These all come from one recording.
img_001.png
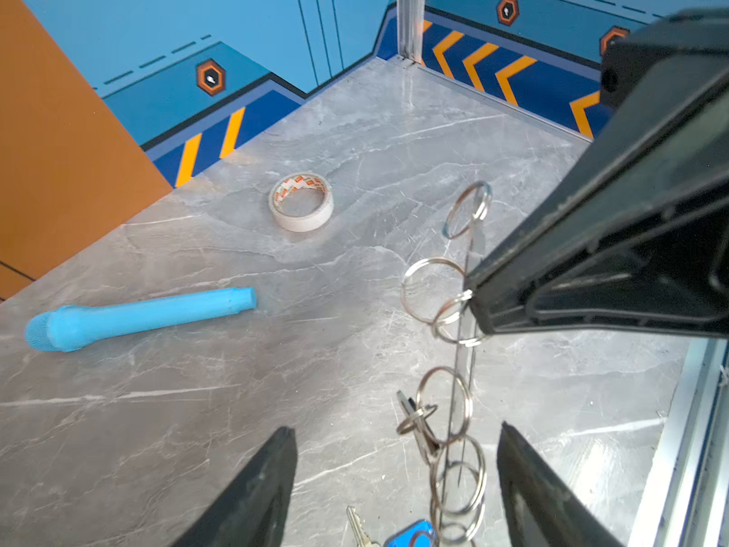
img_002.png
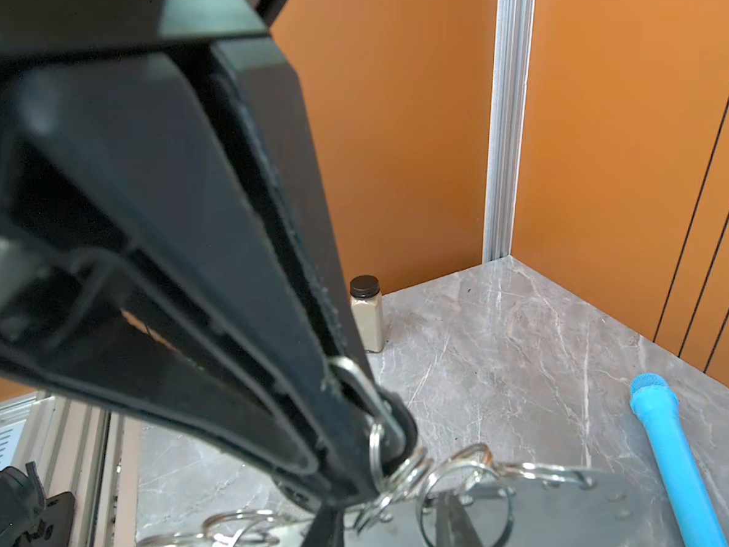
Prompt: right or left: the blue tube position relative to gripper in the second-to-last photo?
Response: Left

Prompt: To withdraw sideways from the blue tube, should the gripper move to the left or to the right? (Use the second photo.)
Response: Left

